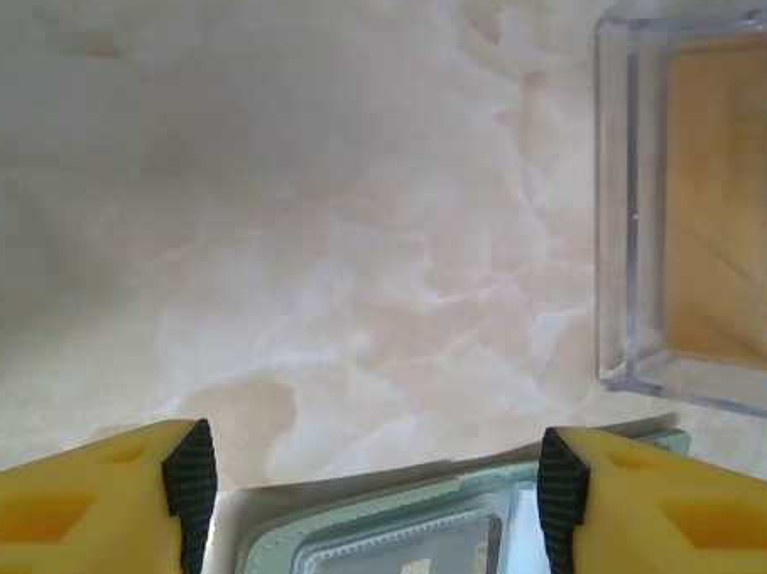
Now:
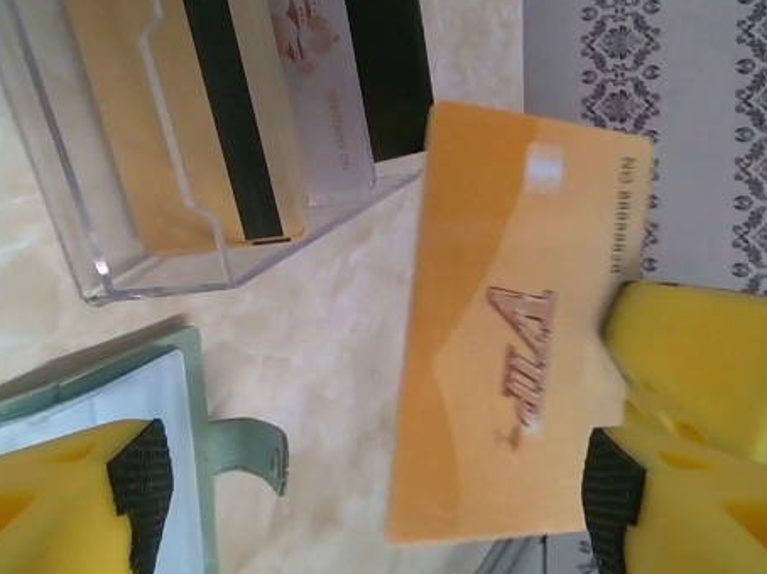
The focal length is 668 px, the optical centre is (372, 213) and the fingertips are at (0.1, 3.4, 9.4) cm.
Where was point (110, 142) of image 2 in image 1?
[666, 226]
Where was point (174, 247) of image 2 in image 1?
[696, 349]
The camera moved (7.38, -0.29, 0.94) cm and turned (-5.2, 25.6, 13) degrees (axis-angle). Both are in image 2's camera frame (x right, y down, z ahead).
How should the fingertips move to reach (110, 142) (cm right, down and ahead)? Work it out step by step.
Match in image 1: (666, 226)
Lens distortion: small
With the camera's turn undone = (666, 226) rotated by (5.2, -25.6, -13) degrees = (342, 137)
Parallax in x = 342 − 110 = 232 px
Pixels from centre = 342 − 372 = -30 px
Depth = (focal length × move right − pixels from centre × move ahead) / parallax = (668 × 7.38 − (-30) × 0.94) / 232 = (4929.84 − (-28.2)) / 232 = 4958.04 / 232 = 21.4 cm
Right of the camera = (x − centre x) × depth / focal length = (110 − 372) × 21.4 / 668 = -8.4 cm
Down from the camera = (y − centre y) × depth / focal length = (142 − 213) × 21.4 / 668 = -2.3 cm
From the fingertips = (right, down, depth) − fingertips = (-8.4, -2.3, 21.4) − (0.1, 3.4, 9.4) = (-8.5, -5.7, 12.0) cm
Between the fingers? no
